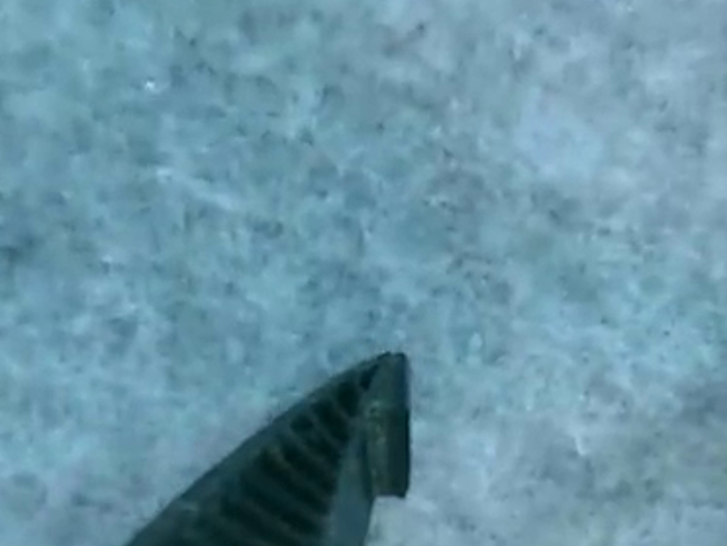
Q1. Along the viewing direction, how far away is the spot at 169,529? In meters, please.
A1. 0.093 m.

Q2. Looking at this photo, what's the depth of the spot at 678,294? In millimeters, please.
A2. 117 mm.

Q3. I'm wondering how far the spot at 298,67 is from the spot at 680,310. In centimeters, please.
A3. 6.1 cm.

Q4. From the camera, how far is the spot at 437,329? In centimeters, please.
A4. 11.9 cm.

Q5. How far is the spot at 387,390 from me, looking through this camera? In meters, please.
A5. 0.108 m.

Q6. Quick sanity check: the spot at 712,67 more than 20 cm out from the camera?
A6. No.

